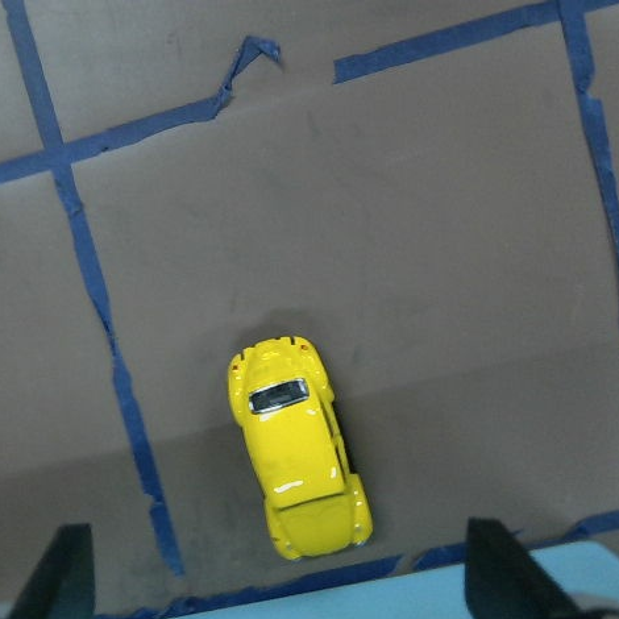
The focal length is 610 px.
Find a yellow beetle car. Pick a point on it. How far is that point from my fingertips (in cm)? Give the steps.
Where the fingertips would meet: at (277, 540), depth ≈ 16.0 cm
Yellow beetle car: at (278, 387), depth ≈ 27.0 cm
Forward = object depth - fingertip depth = 27.0 - 16.0 = 11.0 cm
Right of the fingertips ≈ 0.8 cm
Down from the fingertips ≈ -2.6 cm
Total distance = √(forward² + right² + down²) = √(11.0² + 0.8² + (-2.6)²) = 11.3 cm
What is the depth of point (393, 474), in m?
0.301
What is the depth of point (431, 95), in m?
0.274
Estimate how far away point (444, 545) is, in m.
0.303
